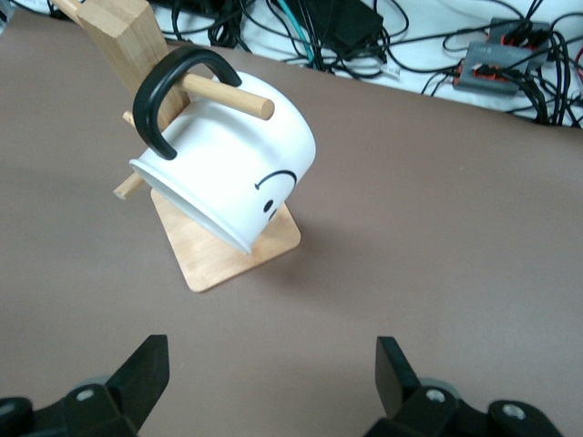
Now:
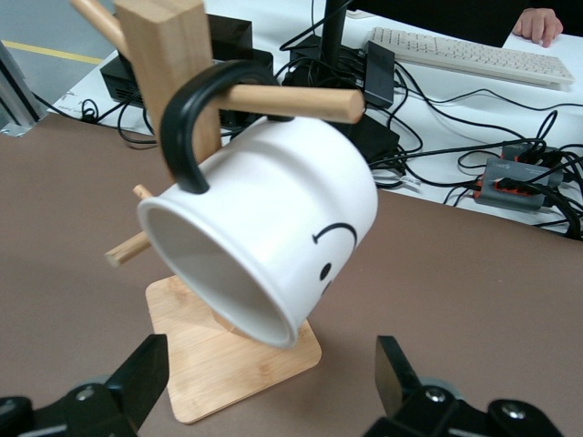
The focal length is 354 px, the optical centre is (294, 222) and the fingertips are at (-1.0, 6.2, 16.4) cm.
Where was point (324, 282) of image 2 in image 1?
[269, 212]
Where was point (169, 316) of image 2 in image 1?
[173, 213]
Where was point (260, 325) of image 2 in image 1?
[230, 242]
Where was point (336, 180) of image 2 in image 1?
[276, 137]
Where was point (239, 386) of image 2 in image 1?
[236, 264]
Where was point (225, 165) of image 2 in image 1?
[188, 131]
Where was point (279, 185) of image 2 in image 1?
[229, 148]
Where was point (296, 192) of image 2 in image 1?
[242, 152]
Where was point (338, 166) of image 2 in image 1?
[276, 124]
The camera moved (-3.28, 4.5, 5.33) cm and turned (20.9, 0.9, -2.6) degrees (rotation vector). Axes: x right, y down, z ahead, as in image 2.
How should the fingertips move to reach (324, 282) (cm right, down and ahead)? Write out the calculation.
In image 1: (269, 212)
Lens distortion: small
Without the rotation = (269, 212) rotated by (-20.9, -0.9, 2.6) degrees = (259, 344)
Shift in x = 259 − 324 = -65 px
Pixels from centre = 259 − 294 = -35 px
Depth = (focal length × move right − pixels from centre × move ahead) / shift = (354 × (-3.28) − (-35) × 5.33) / (-65) = (-1161.12 − (-186.55)) / (-65) = -974.57 / (-65) = 15.0 cm
Right of the camera = (x − centre x) × depth / focal length = (324 − 294) × 15.0 / 354 = 1.3 cm
Down from the camera = (y − centre y) × depth / focal length = (282 − 222) × 15.0 / 354 = 2.5 cm
From the fingertips = (right, down, depth) − fingertips = (1.3, 2.5, 15.0) − (-1.0, 6.2, 16.4) = (2.3, -3.7, -1.4) cm
Would the fingertips close on that exact spot? no
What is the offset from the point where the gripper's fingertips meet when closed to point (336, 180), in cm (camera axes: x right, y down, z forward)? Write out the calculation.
In image 1: (276, 137)
Lens distortion: small
Without the rotation = (276, 137) rotated by (-20.9, -0.9, 2.6) degrees = (272, 267)
Shift in y = 267 − 180 = 87 px
Pixels from centre = 267 − 222 = 45 px
Depth = (focal length × move down − pixels from centre × move ahead) / shift = (354 × 4.5 − 45 × 5.33) / 87 = (1593 − 239.85) / 87 = 1353.15 / 87 = 15.6 cm
Right of the camera = (x − centre x) × depth / focal length = (336 − 294) × 15.6 / 354 = 1.9 cm
Down from the camera = (y − centre y) × depth / focal length = (180 − 222) × 15.6 / 354 = -1.9 cm
From the fingertips = (right, down, depth) − fingertips = (1.9, -1.9, 15.6) − (-1.0, 6.2, 16.4) = (2.9, -8.1, -0.8) cm
Would the fingertips close on that exact spot? no
